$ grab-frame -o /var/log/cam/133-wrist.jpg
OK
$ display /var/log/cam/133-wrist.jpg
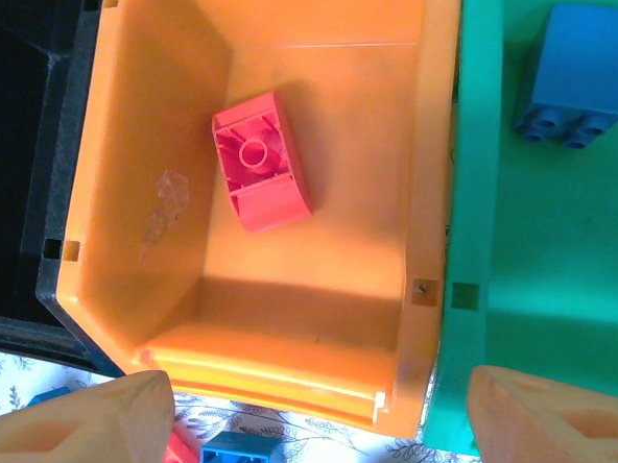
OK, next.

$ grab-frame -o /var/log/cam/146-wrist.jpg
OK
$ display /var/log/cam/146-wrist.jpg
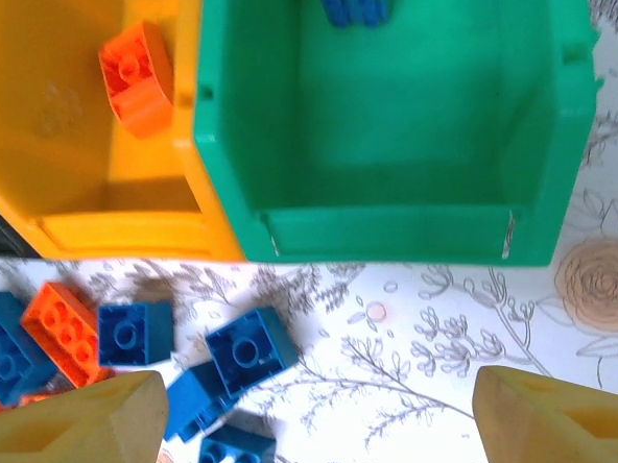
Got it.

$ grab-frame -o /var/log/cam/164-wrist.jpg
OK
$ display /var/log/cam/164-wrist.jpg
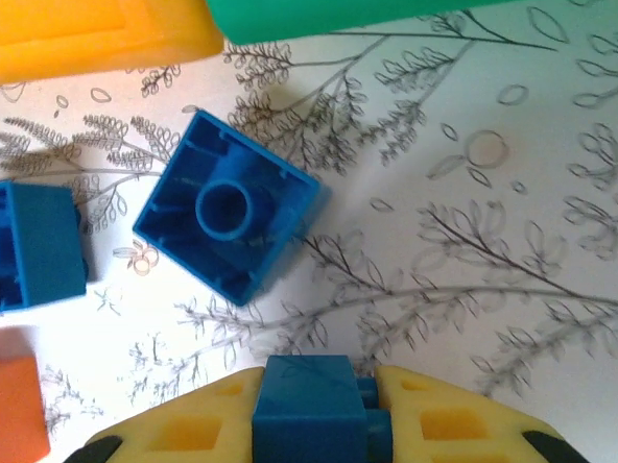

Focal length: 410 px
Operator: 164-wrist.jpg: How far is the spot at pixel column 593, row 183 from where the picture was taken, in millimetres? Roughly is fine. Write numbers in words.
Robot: ninety-one millimetres
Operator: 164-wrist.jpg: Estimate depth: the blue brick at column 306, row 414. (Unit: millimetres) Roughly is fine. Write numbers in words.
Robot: sixty-nine millimetres
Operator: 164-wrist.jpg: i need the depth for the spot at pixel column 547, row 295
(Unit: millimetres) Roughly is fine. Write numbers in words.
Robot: ninety-three millimetres
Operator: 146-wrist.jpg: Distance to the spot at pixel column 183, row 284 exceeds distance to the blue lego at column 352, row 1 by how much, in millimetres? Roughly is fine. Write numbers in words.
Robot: thirty-five millimetres
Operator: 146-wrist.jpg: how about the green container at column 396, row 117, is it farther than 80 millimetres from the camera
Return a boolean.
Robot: true
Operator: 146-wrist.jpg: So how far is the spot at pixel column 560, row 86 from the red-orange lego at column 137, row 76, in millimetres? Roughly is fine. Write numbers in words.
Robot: two hundred four millimetres
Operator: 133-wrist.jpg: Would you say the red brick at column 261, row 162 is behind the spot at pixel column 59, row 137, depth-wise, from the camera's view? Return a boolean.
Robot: true
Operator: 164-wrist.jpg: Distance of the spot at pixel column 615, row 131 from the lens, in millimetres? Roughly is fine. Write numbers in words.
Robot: ninety millimetres
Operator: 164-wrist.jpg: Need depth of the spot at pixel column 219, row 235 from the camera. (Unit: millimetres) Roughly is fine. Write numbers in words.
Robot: eighty-eight millimetres
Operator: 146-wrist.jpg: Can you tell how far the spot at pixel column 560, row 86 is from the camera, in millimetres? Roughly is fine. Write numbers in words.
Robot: one hundred eight millimetres
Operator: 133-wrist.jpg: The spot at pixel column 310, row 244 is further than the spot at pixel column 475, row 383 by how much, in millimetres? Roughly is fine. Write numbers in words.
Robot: one hundred four millimetres
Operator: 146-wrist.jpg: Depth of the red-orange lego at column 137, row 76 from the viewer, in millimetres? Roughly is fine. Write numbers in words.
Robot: two hundred twenty-three millimetres
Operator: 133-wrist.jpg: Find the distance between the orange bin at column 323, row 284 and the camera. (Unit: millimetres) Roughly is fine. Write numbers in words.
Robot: one hundred ninety millimetres
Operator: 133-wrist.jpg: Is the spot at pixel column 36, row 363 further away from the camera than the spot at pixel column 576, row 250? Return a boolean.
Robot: true
